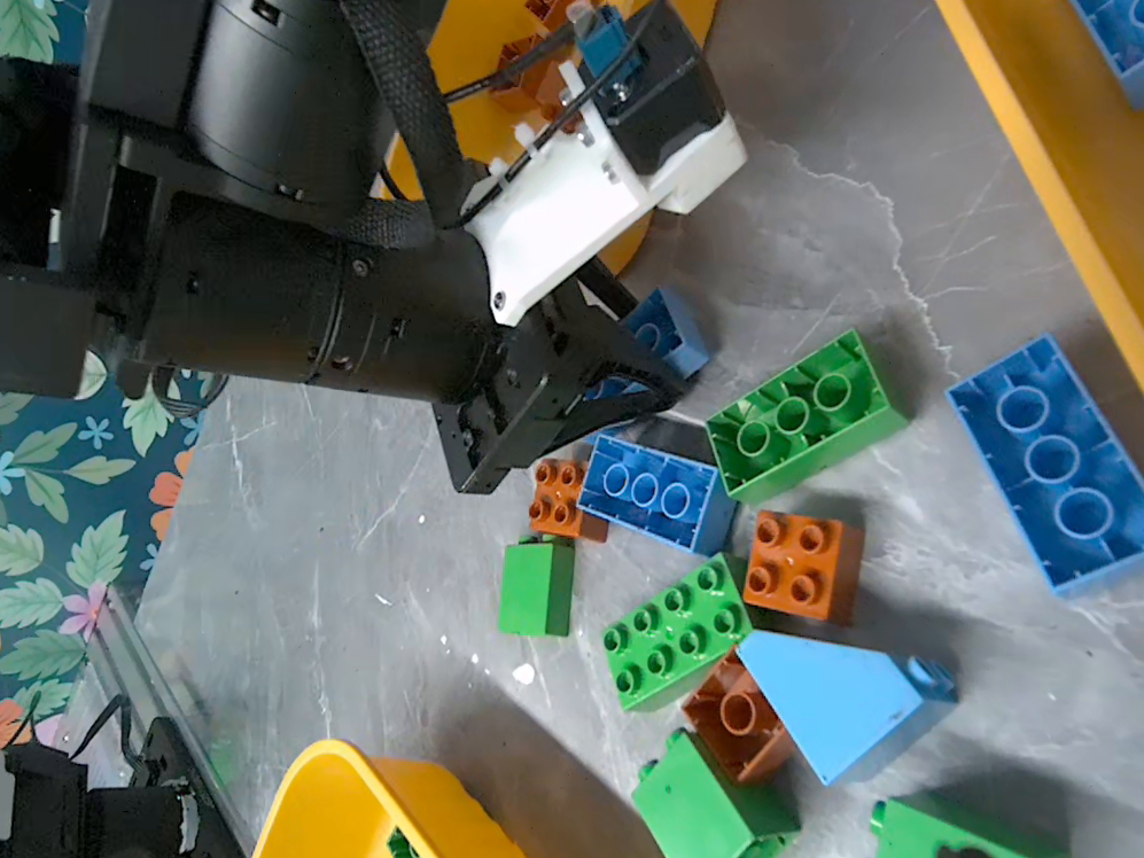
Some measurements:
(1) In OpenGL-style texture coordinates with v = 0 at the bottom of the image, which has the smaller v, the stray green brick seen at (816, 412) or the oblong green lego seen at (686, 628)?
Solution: The oblong green lego
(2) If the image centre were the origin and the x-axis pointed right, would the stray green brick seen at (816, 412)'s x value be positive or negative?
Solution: Positive
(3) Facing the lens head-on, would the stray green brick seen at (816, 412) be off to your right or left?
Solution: Left
